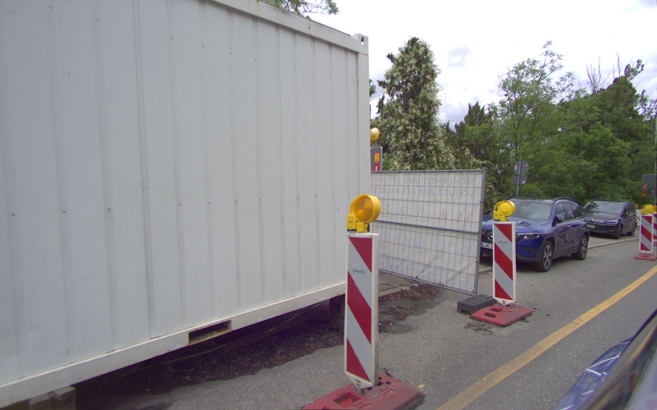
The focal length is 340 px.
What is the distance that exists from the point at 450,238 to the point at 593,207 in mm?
15113

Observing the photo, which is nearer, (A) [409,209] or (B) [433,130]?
(A) [409,209]

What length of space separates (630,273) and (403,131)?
956 centimetres

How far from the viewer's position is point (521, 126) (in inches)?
717

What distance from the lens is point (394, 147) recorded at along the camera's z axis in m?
16.0

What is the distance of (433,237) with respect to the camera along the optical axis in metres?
5.55

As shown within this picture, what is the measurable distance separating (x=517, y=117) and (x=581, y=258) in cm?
1199

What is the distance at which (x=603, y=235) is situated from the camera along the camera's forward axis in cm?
1503

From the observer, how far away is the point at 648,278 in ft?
22.7

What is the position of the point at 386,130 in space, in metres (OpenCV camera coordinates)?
(2.92, -3.19, 15.94)

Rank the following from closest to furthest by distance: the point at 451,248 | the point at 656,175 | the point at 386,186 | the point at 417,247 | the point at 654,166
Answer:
the point at 451,248 → the point at 417,247 → the point at 386,186 → the point at 656,175 → the point at 654,166

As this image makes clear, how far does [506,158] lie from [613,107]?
18.9 metres

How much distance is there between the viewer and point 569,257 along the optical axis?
31.1 ft

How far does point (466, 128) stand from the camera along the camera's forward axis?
71.5 feet

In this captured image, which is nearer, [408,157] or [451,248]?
[451,248]

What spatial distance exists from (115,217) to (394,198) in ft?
15.5

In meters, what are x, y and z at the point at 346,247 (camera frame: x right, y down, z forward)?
(0.47, 0.92, 6.97)

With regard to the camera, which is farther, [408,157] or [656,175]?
[656,175]

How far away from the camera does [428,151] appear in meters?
14.8

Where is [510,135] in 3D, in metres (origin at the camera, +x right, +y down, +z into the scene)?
(10.10, -3.42, 18.45)

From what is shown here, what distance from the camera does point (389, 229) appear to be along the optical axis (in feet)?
20.4

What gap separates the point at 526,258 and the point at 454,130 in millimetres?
17584

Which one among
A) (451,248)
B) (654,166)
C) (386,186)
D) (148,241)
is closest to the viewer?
(148,241)
